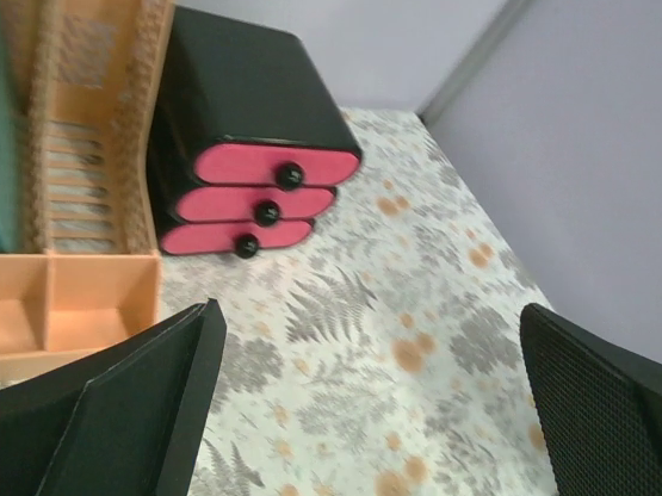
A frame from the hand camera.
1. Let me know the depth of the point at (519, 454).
0.639 meters
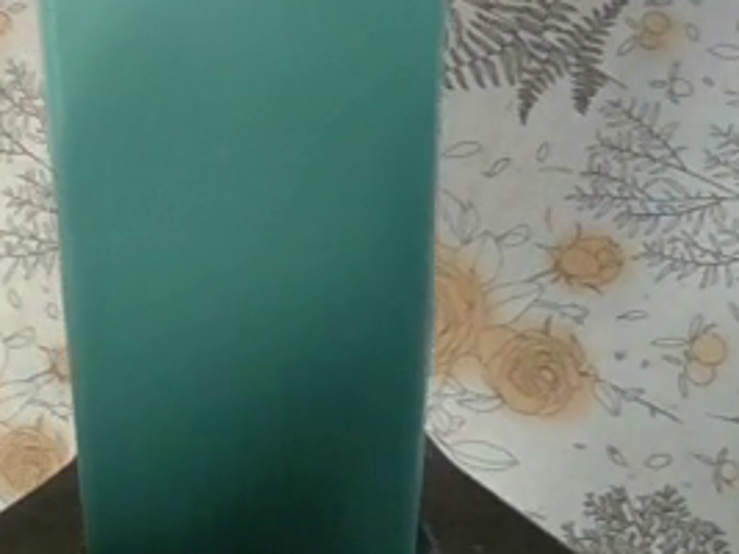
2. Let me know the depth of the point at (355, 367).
0.069 meters
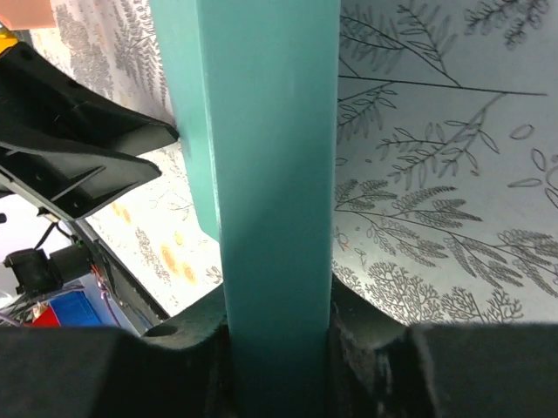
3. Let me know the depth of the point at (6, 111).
0.243 meters
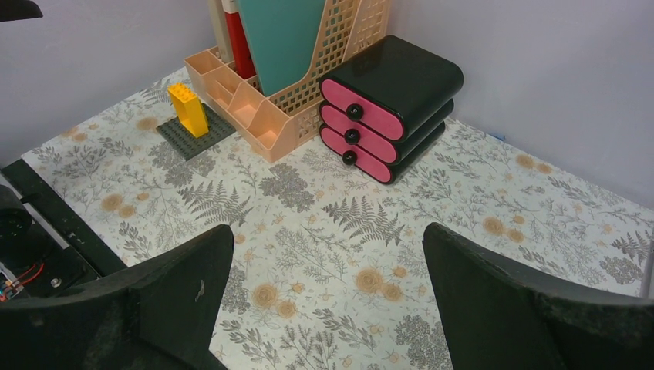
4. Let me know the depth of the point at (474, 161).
0.720 meters
